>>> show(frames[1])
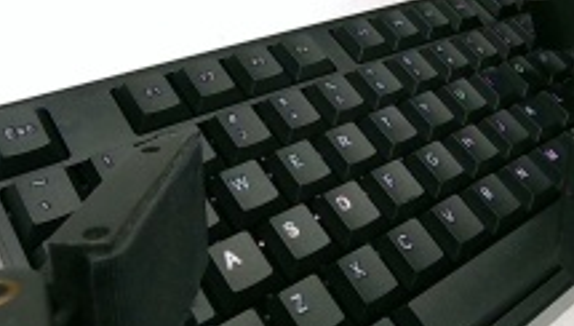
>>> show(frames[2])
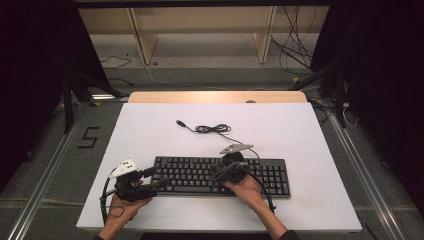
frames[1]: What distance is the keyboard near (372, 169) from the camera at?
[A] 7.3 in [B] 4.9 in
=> [A]
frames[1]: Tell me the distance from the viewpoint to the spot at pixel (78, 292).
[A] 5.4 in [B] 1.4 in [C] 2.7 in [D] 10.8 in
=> [C]
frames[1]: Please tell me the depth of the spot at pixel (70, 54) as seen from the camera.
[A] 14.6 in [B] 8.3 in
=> [B]
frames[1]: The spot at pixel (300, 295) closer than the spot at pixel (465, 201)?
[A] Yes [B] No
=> [A]
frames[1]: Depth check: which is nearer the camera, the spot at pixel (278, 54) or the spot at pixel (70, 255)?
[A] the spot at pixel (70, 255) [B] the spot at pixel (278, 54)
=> [A]
